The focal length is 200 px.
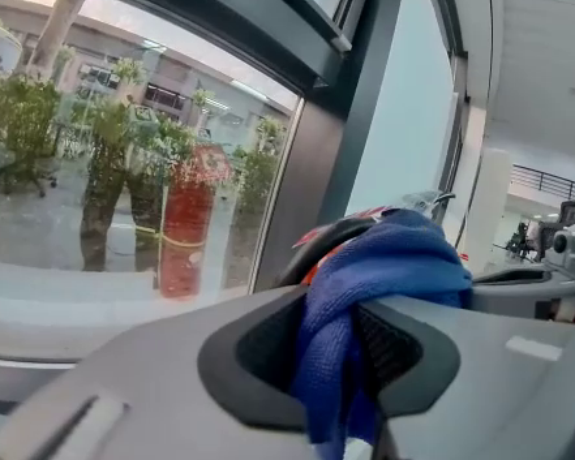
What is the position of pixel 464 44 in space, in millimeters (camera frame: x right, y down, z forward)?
(1708, -1767, 895)

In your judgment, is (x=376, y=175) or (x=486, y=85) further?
(x=486, y=85)

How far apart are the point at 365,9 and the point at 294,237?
0.444 m

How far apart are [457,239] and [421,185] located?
153.2 centimetres

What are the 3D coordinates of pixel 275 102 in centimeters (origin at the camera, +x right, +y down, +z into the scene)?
(-2.9, -23.3, 31.7)

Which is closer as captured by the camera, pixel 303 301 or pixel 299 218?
pixel 303 301

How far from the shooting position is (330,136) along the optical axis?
27.6 centimetres

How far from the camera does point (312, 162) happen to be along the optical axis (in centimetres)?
30.5

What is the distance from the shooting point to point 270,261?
0.393m

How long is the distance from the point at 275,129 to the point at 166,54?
0.735ft

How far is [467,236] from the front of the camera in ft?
6.025

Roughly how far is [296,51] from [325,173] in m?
0.186

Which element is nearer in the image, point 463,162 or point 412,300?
point 412,300

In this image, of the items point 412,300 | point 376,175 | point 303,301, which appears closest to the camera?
point 412,300

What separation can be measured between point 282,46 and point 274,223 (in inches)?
11.58

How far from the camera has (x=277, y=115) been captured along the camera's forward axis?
33.1 cm

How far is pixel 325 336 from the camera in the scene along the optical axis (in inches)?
3.73

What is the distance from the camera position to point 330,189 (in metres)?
0.293

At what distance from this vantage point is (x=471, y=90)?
1.467 meters

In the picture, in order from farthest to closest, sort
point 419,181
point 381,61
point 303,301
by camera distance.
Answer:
point 419,181 → point 381,61 → point 303,301

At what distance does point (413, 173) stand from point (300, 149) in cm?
92.3

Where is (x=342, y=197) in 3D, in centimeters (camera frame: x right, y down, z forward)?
(9.2, -5.4, 32.1)

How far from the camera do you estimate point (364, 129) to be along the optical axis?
11.30 inches
